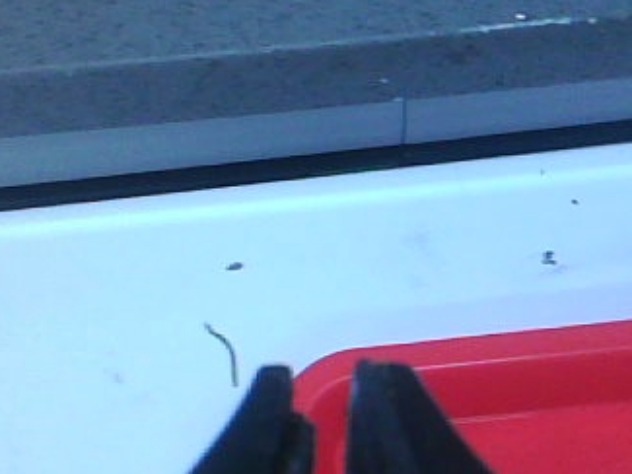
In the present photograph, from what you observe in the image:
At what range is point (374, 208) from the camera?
47.0cm

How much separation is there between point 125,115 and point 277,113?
0.069 m

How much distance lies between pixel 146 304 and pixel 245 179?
83 millimetres

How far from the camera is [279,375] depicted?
117 mm

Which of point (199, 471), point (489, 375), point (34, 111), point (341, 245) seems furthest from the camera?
point (341, 245)

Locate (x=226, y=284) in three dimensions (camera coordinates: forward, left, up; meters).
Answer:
(0.449, 0.042, -0.022)

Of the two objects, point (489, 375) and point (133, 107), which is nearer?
point (489, 375)

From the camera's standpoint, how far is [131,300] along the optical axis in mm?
447

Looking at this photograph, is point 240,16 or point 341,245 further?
point 341,245

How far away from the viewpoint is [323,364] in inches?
15.23

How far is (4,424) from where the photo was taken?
41.5 cm

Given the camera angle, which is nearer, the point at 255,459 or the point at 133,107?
the point at 255,459

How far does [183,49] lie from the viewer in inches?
15.77

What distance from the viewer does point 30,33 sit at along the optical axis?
1.342 feet

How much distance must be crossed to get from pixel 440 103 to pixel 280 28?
0.093 metres

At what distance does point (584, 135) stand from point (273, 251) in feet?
0.571

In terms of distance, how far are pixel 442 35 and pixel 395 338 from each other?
0.135 meters

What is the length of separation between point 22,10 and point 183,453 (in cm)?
20.3

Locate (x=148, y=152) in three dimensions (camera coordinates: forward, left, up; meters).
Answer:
(0.463, 0.081, 0.041)

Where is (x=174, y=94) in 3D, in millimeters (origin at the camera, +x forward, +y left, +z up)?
(416, 62, 62)

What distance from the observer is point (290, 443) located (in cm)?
10.0

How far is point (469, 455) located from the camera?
9.4cm

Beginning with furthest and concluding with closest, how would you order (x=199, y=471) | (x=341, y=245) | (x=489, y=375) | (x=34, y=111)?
1. (x=341, y=245)
2. (x=34, y=111)
3. (x=489, y=375)
4. (x=199, y=471)
